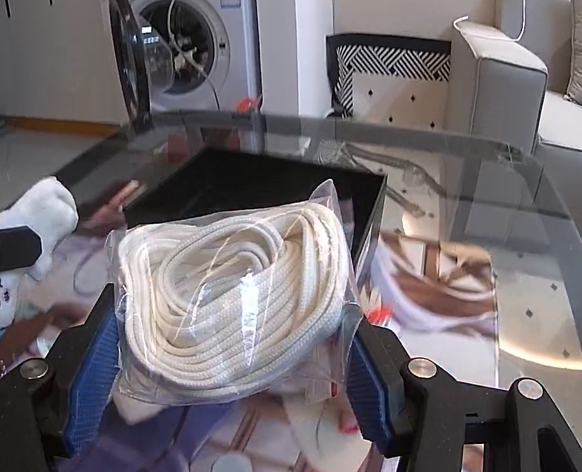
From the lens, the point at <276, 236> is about 4.6 inches away.
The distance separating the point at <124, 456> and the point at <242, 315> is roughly 6.6 inches.
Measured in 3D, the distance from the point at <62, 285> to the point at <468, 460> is 13.8 inches.
